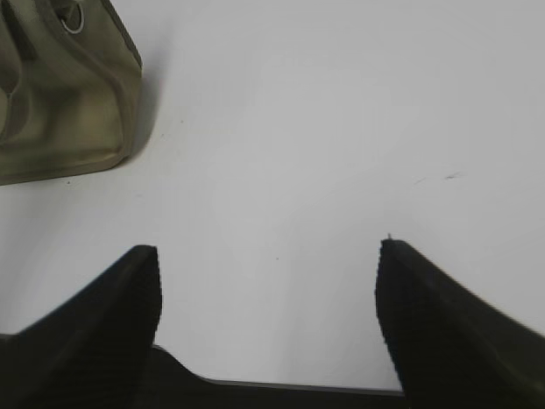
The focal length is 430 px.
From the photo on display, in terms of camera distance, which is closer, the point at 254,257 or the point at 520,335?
the point at 520,335

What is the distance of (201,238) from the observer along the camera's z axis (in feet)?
1.268

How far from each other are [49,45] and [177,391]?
0.966ft

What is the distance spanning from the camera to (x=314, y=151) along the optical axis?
419mm

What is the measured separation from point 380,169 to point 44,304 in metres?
0.319

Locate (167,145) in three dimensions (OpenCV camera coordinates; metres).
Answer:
(-0.109, -0.061, 0.446)

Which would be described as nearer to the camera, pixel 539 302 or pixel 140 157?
pixel 539 302

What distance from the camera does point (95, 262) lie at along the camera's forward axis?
388 millimetres

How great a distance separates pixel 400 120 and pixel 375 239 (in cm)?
13.4

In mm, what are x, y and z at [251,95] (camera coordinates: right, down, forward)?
(-24, -119, 468)

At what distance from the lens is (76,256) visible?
0.394 m

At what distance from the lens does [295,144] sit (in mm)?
427

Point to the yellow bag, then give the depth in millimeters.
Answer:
(58,89), 390 millimeters

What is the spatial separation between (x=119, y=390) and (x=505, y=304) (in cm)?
31.2

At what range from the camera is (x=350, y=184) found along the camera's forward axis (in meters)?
0.395

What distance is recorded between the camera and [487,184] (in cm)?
37.7

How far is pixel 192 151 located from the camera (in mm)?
439

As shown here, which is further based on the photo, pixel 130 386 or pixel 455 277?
pixel 455 277
